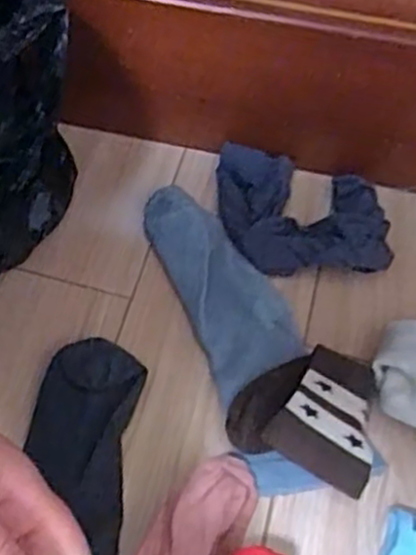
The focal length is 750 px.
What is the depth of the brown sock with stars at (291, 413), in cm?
47.0
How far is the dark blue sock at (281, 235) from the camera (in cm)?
56.6
